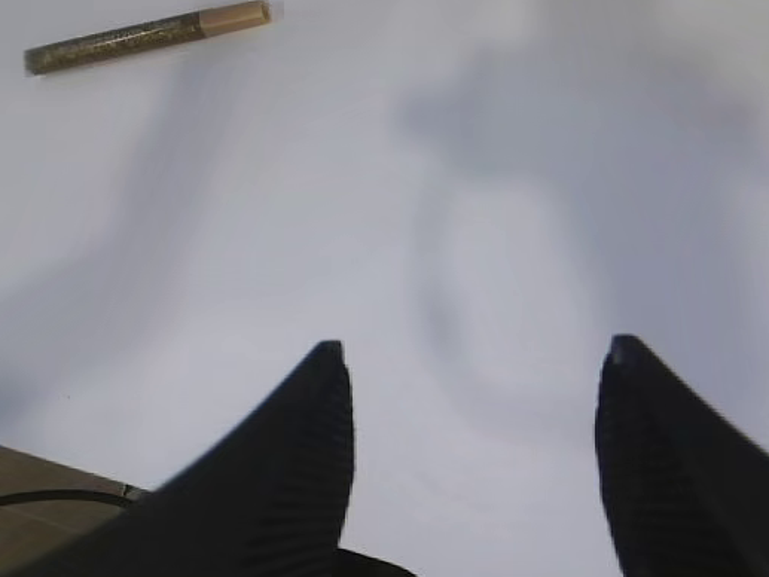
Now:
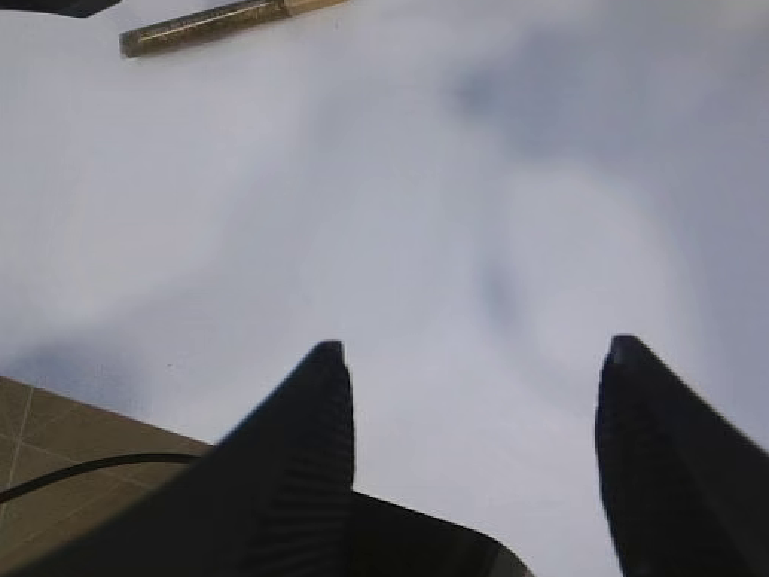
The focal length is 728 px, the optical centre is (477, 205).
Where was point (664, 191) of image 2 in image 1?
[583, 218]
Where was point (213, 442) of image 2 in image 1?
[116, 480]
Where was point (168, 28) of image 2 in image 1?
[76, 46]
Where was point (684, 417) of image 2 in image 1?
on the gripper
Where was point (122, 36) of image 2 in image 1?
[27, 53]
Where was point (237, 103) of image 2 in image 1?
[148, 124]
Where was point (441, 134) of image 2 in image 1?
[362, 159]
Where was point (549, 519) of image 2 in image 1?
[468, 551]
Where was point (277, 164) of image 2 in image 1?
[190, 188]
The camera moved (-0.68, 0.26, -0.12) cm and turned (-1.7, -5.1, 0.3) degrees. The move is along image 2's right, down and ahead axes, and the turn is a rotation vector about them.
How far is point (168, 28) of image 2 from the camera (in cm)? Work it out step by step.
Match in image 1: (76, 46)
Lens distortion: small
Corrected for the turn = (76, 46) rotated by (1.7, 5.1, -0.3) degrees = (154, 32)
Disparity in x = 154 - 168 = -14 px
Pixels from centre = 154 - 477 = -323 px
Depth = (focal length * move right - pixels from centre * move ahead) / disparity = (728 * (-0.68) - (-323) * (-0.12)) / (-14) = (-495.04 - 38.76) / (-14) = -533.8 / (-14) = 38.1 cm
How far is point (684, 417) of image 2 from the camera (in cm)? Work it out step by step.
Match in image 1: it moves with the camera, so can't triangulate
Depth by eye: about 9.1 cm
